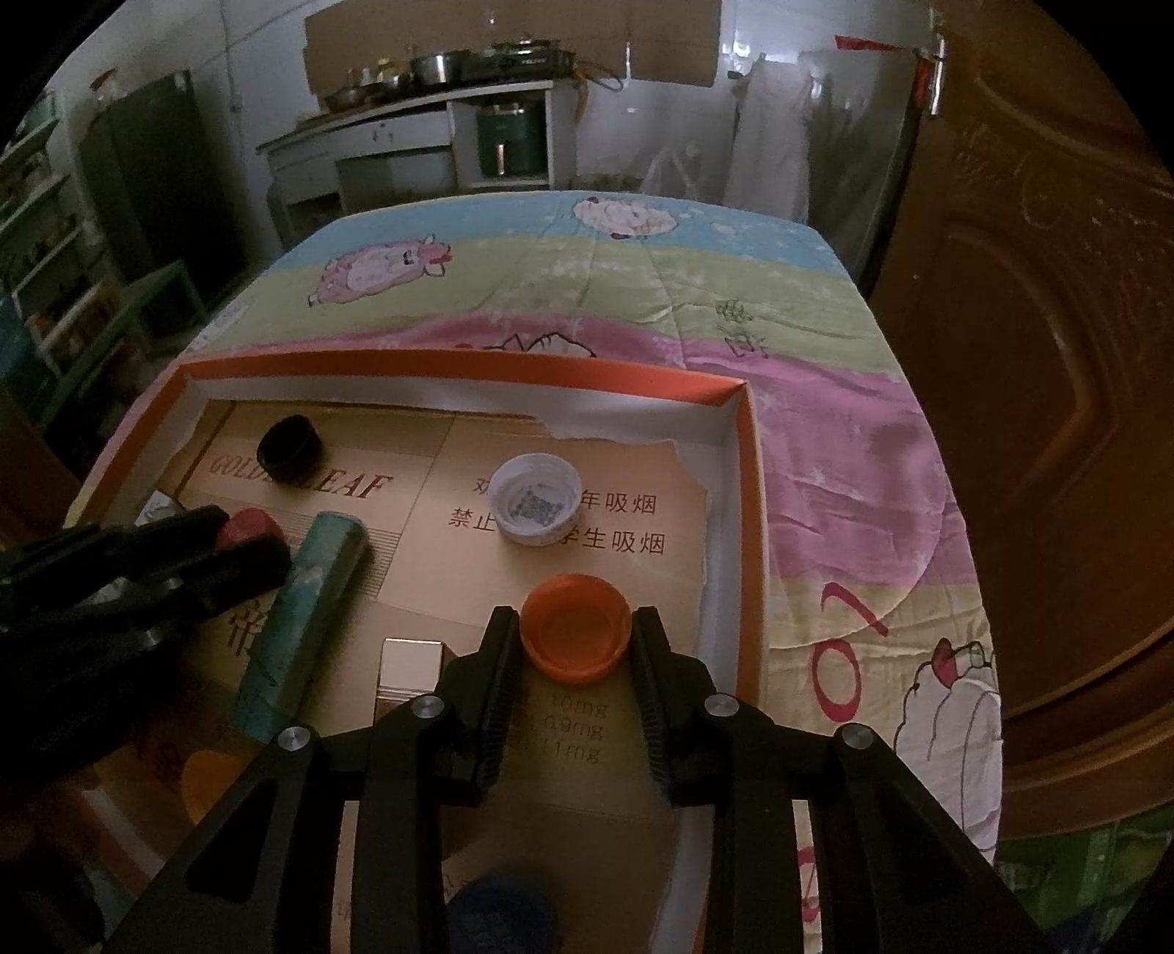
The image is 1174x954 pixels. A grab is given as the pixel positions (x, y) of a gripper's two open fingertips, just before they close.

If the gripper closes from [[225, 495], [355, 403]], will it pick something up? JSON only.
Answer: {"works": false, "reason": "blocked"}

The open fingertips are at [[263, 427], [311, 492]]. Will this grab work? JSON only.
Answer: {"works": true}

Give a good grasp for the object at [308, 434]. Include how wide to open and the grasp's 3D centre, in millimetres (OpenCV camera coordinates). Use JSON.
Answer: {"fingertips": [[258, 434], [322, 480]], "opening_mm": 59, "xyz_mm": [-128, -21, 169]}

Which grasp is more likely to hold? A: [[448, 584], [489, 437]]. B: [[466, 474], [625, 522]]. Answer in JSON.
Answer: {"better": "B", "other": "misses"}

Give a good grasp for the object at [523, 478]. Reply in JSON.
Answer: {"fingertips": [[462, 520], [613, 491]]}

